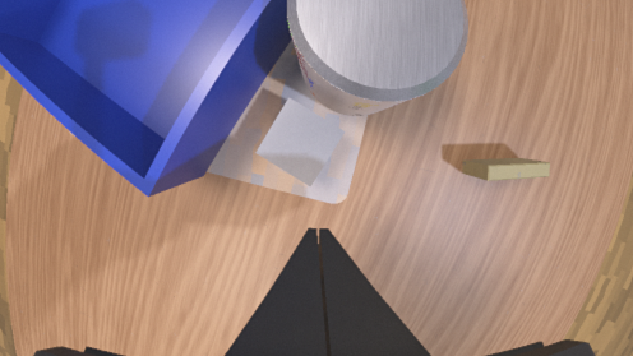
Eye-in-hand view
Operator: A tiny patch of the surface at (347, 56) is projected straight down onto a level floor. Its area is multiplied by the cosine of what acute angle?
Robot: 0 deg
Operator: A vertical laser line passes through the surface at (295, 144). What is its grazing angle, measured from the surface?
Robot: 90 deg
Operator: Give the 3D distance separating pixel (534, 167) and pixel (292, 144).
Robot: 16.2cm
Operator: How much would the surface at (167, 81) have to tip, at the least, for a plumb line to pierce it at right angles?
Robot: 0 deg
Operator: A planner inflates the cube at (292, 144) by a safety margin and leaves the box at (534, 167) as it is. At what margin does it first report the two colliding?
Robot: 9.5cm
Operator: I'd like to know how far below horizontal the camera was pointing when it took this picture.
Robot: 82 deg
